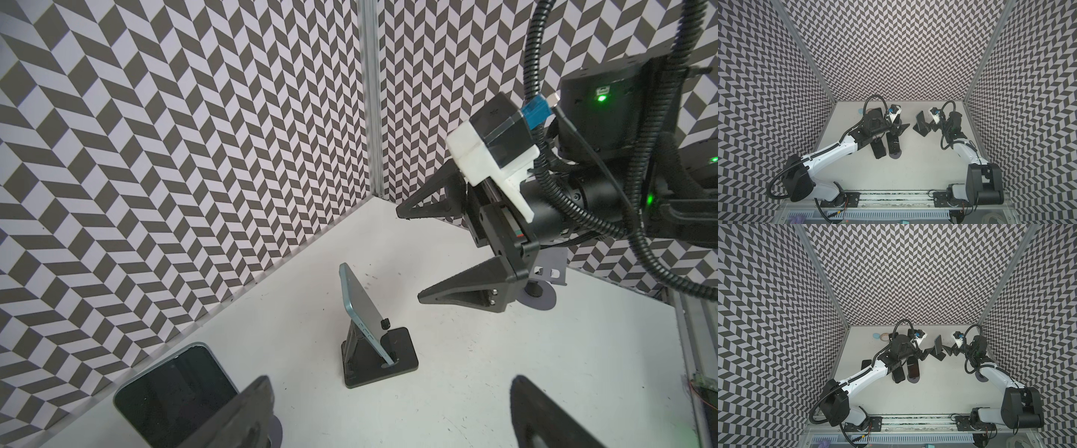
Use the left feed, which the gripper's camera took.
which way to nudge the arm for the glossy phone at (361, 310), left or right left
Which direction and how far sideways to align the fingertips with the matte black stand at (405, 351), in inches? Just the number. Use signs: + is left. -1.4
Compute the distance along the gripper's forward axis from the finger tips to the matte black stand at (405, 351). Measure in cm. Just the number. 22.4
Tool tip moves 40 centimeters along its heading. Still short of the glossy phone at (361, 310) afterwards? No
